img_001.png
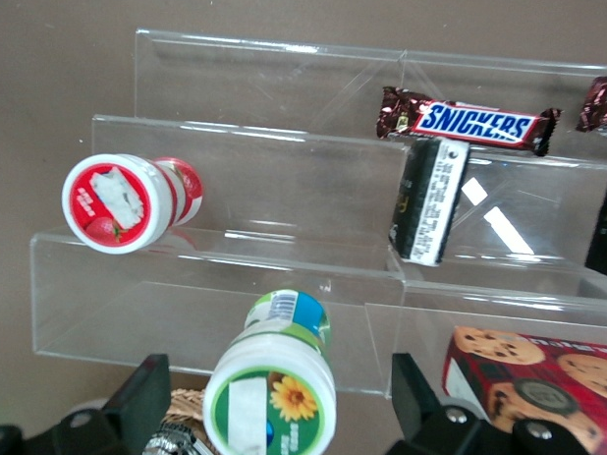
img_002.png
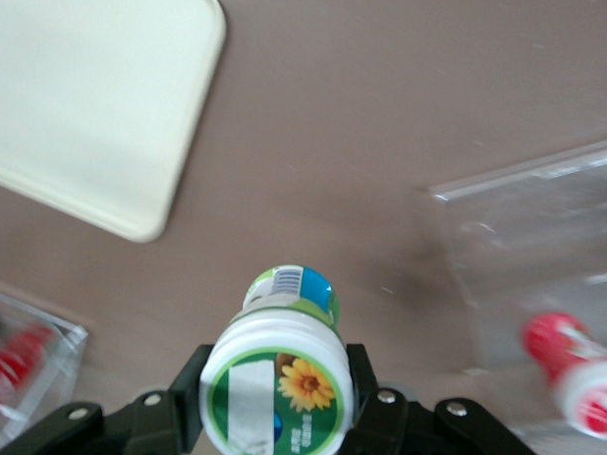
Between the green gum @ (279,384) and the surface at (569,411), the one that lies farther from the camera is the surface at (569,411).
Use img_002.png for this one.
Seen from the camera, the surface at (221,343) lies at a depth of 5.2 in.
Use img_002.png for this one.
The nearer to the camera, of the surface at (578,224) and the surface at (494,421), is the surface at (494,421).
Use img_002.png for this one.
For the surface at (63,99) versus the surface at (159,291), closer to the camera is the surface at (63,99).
